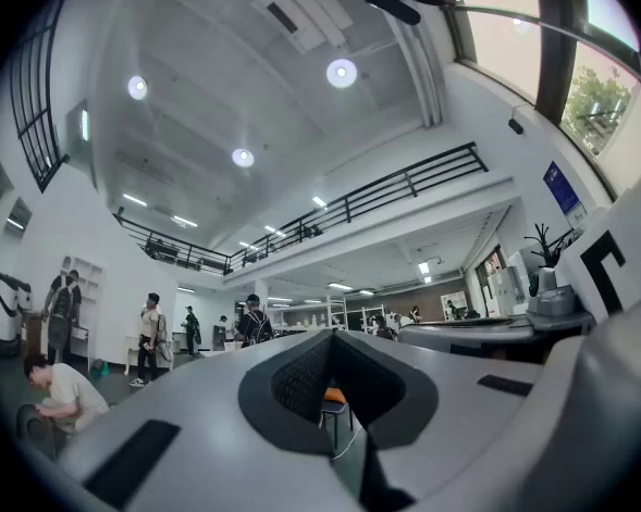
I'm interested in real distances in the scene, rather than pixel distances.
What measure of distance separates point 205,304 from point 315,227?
511.4 centimetres

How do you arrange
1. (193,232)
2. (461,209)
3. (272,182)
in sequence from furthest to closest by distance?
1. (193,232)
2. (272,182)
3. (461,209)

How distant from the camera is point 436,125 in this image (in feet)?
8.553

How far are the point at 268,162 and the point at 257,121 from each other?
137.6 centimetres

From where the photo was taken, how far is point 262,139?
399.2 centimetres

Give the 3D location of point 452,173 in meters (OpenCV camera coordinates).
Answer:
(2.293, -1.447, 2.170)

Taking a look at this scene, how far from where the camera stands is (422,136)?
9.344 ft

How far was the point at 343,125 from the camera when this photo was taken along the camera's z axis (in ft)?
12.028

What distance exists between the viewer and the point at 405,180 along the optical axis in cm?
263.9

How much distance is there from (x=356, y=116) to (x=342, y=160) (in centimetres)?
128.8

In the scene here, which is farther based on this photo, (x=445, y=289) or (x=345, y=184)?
(x=445, y=289)

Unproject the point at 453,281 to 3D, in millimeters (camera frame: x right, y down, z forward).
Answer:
(5626, 1121, 5732)

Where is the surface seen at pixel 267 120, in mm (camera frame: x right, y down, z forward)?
(-1467, -3584, 3485)

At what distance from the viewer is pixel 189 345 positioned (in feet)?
14.729

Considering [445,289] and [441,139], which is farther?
[445,289]

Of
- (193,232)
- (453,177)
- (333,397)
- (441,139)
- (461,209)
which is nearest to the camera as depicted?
(333,397)

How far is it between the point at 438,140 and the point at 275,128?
13.577ft

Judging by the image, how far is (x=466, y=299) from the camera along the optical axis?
5.252 m

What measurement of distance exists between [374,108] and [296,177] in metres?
2.932

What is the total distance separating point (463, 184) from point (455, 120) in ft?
7.683

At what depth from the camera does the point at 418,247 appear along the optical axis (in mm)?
3331

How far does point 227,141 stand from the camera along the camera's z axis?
12.653 ft
